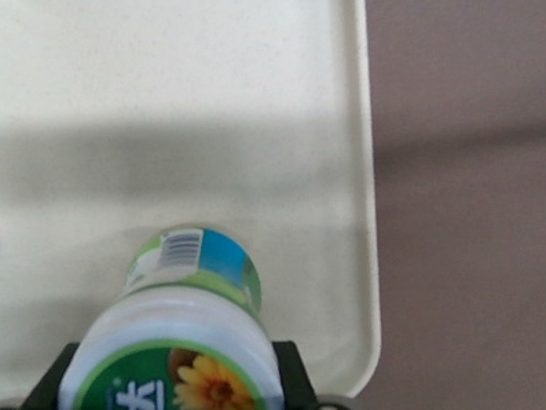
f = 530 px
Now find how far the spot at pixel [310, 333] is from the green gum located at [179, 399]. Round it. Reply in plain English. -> My estimate is 11cm.
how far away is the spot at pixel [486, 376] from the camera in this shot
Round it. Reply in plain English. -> The spot at pixel [486, 376] sits about 24cm away.
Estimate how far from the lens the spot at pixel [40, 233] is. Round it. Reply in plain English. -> 20cm.
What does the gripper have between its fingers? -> A white plastic container with a green label
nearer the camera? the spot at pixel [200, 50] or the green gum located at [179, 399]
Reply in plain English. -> The green gum located at [179, 399] is the nearer one.
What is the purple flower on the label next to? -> The flower on the label is yellow-orange, not purple, and it's next to some white lettering on green.
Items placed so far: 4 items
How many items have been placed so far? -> 4 items
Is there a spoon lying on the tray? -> No, there isn't.
